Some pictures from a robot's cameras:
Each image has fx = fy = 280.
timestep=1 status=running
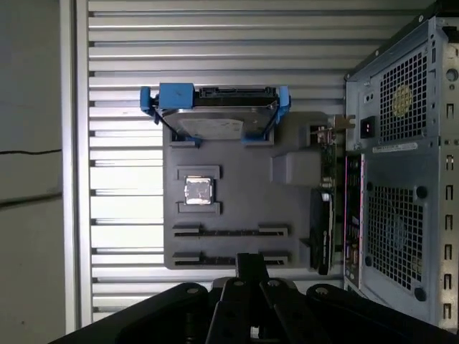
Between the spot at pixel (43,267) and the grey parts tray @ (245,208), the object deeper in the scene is the spot at pixel (43,267).
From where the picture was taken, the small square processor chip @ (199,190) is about 359 millimetres away.
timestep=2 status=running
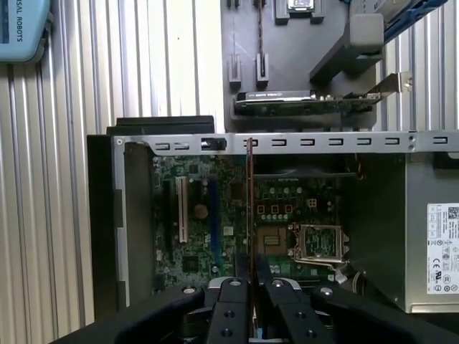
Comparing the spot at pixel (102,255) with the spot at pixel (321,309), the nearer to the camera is the spot at pixel (321,309).
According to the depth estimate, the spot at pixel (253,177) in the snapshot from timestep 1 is 370 millimetres from the camera.
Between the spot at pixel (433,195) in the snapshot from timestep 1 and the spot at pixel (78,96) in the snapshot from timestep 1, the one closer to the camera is the spot at pixel (433,195) in the snapshot from timestep 1.
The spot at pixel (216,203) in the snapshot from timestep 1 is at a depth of 361 millimetres.
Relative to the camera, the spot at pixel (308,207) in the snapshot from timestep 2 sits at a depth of 378 millimetres.
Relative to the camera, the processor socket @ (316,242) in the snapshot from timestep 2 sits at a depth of 379 millimetres.
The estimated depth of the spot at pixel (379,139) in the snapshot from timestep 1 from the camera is 316 millimetres.
